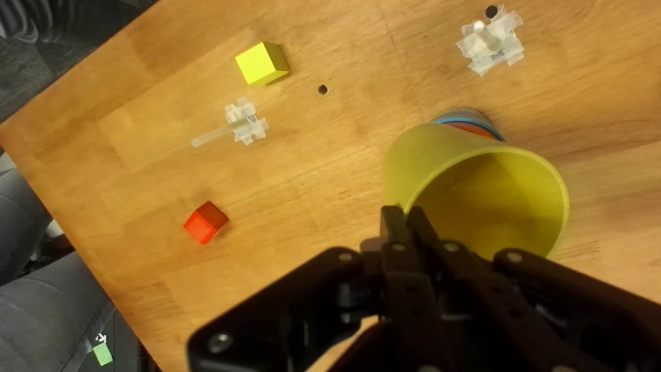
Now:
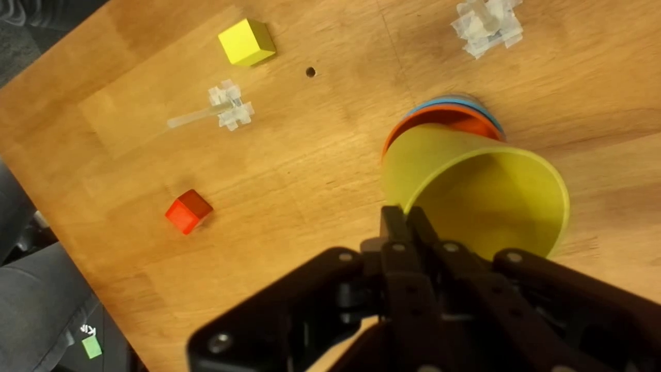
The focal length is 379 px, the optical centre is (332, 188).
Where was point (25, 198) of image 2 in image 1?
[42, 211]
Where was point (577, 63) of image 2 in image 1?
[575, 79]
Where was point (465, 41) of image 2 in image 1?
[469, 60]
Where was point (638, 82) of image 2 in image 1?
[633, 96]
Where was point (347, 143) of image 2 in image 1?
[359, 156]
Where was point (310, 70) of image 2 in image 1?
[322, 88]
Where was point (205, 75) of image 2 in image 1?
[221, 93]
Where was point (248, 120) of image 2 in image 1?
[262, 135]
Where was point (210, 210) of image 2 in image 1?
[227, 220]
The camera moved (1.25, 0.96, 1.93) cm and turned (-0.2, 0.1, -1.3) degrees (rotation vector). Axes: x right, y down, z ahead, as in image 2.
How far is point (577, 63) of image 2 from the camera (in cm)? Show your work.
In image 1: (575, 79)
Lens distortion: small
Without the rotation = (575, 79) rotated by (0.2, -0.1, 1.3) degrees = (577, 83)
Disparity in y = 83 - 63 = 20 px
Pixels from centre = 83 - 188 = -105 px
Depth = (focal length × move down - pixels from centre × move ahead) / disparity = (379 × 0.96 - (-105) × 1.93) / 20 = (363.84 - (-202.65)) / 20 = 566.49 / 20 = 28.3 cm
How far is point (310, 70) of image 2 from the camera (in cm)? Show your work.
In image 1: (322, 88)
Lens distortion: small
Without the rotation = (322, 88) rotated by (0.2, -0.1, 1.3) degrees = (324, 86)
Disparity in y = 86 - 70 = 16 px
Pixels from centre = 86 - 188 = -102 px
Depth = (focal length × move down - pixels from centre × move ahead) / disparity = (379 × 0.96 - (-102) × 1.93) / 16 = (363.84 - (-196.86)) / 16 = 560.7 / 16 = 35.0 cm
